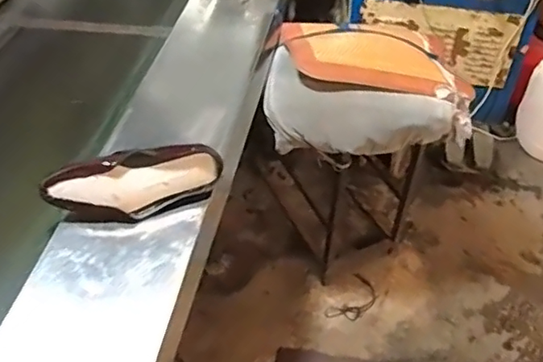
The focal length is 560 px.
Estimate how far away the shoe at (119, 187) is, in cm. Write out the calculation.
Opposite edges: (39, 189), (222, 170)
Physical span parallel to the image plane ≈ 32.8 cm
Apparent span = sqrt((222 - 39)^2 + (189 - 170)^2) = 184 px
Distance from the camera = focal length * physical span / apparent span = 560 * 32.8 / 184 = 99.8 cm
